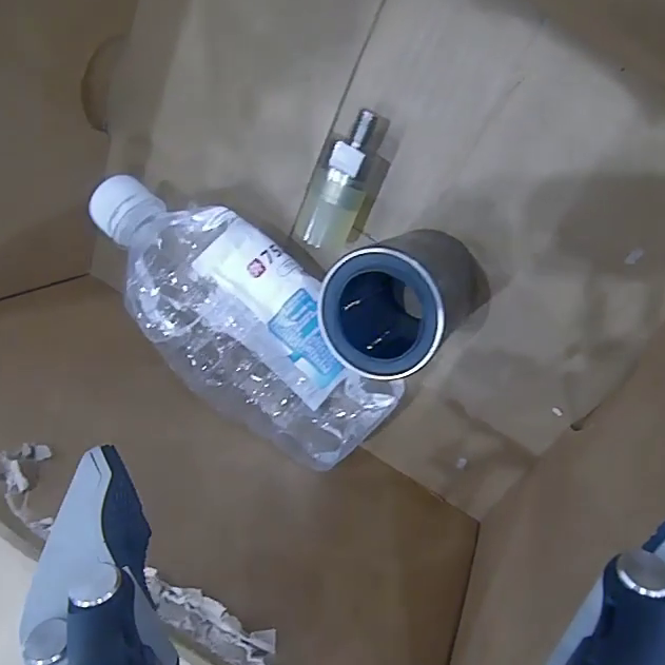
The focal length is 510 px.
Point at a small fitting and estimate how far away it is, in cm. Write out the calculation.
Location: (339, 184)
Edges: (317, 253), (373, 113)
Span in pixels = √((373 - 317)² + (253 - 113)²) = 151 px
True span ≈ 7.3 cm
Distance from the camera = focal length × true span / span in pixels = 510 × 7.3 / 151 = 24.7 cm
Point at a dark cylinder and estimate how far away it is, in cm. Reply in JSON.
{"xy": [390, 307], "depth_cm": 23.5}
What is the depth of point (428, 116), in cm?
22.1
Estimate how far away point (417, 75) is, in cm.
21.5
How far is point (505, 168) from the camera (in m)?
0.220
